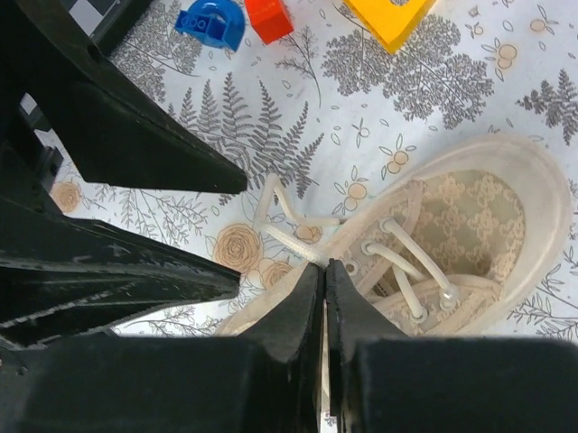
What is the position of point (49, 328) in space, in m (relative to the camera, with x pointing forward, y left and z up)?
(0.152, 0.088, -0.042)

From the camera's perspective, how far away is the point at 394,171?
258 mm

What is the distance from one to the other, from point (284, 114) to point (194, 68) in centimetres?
9.3

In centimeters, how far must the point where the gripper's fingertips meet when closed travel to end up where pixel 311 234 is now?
12.7

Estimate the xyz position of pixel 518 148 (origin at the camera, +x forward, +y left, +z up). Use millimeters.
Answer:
(187, -116, 35)

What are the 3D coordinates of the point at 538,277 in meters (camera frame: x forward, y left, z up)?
(0.185, -0.126, -0.031)

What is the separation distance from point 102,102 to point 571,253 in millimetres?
251

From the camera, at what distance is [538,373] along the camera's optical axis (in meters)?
0.03

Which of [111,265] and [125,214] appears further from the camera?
[125,214]

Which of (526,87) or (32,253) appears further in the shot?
(526,87)

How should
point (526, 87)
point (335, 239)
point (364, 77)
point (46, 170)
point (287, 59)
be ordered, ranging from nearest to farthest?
point (46, 170) → point (335, 239) → point (526, 87) → point (364, 77) → point (287, 59)

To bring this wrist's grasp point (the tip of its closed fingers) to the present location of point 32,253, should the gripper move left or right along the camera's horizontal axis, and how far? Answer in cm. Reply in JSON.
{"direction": "left", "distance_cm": 8.3}

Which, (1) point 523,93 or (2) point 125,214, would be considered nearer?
(1) point 523,93

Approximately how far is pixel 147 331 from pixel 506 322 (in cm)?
25.9

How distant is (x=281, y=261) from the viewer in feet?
0.92

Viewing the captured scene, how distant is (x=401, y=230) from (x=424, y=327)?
0.05m

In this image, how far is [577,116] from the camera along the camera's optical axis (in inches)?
8.69

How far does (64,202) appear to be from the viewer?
36.2cm

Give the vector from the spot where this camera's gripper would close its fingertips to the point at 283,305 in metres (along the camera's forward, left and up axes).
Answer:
(-0.049, 0.016, -0.002)

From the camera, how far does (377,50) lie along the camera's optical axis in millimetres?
273

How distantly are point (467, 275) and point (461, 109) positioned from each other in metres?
0.12

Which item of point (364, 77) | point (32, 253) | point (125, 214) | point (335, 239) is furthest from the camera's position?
point (125, 214)

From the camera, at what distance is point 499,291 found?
0.19 meters

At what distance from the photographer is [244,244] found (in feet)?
0.96

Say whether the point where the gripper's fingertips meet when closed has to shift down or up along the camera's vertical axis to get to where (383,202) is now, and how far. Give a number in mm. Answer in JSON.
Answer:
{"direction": "up", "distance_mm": 28}

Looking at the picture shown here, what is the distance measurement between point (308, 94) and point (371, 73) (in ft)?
0.16

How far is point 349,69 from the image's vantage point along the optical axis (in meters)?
0.28
